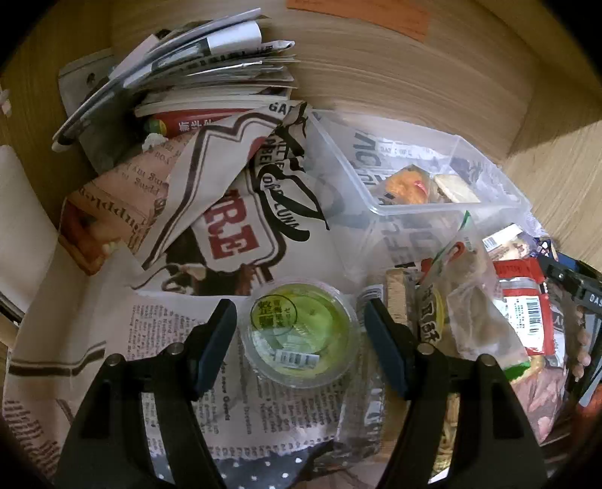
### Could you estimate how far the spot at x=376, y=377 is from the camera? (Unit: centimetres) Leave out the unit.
9.1

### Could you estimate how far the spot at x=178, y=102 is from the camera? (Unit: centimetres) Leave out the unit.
19.0

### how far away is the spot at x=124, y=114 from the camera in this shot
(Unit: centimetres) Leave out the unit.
19.4

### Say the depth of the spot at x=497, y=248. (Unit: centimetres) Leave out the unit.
16.4

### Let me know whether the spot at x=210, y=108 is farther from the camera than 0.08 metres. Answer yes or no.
yes

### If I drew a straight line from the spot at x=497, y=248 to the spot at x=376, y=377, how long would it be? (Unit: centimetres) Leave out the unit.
18.1

